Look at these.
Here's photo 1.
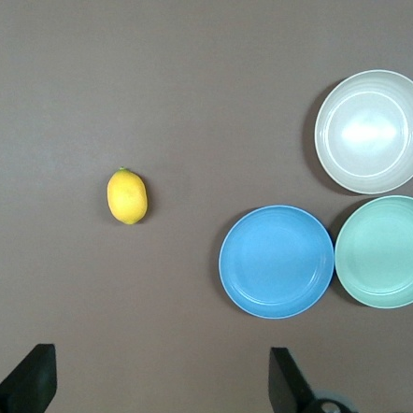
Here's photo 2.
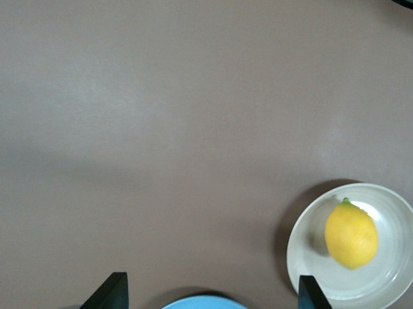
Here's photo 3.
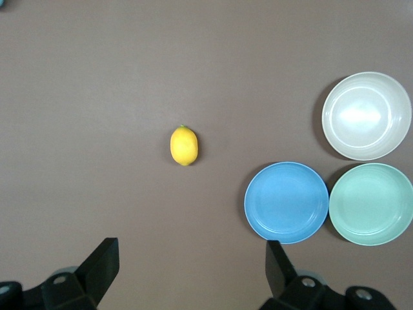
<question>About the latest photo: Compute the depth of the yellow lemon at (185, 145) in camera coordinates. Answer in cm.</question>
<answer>55 centimeters</answer>
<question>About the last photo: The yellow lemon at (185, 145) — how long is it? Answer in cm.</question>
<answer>9 centimeters</answer>
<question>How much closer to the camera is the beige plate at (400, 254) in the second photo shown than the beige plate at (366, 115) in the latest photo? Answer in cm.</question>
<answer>15 centimeters</answer>
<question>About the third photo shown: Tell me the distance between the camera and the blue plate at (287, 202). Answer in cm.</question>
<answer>60 centimeters</answer>
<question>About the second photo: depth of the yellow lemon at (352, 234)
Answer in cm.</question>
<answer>36 centimeters</answer>
